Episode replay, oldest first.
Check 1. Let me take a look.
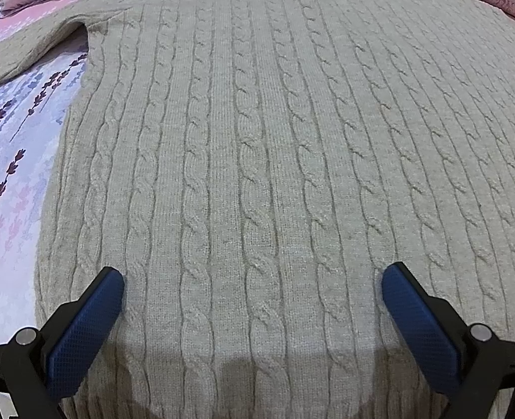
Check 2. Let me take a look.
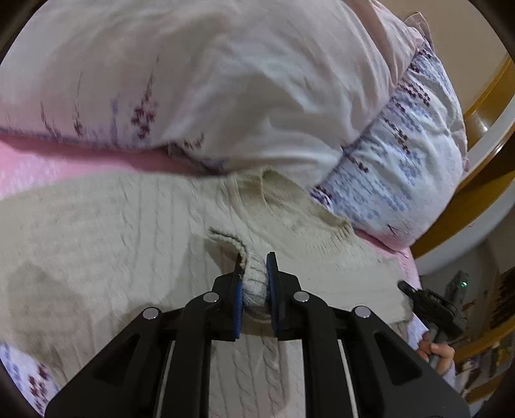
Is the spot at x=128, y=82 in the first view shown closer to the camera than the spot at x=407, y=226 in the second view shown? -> Yep.
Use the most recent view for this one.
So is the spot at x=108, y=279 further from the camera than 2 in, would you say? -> Yep.
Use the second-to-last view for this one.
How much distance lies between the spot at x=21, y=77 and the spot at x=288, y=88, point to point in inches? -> 8.7
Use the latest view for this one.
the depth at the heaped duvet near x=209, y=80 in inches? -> 4.2
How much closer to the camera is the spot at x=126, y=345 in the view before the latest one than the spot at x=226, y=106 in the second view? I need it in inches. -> 1.0
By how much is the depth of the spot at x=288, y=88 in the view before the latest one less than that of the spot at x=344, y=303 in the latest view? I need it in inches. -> 2.1
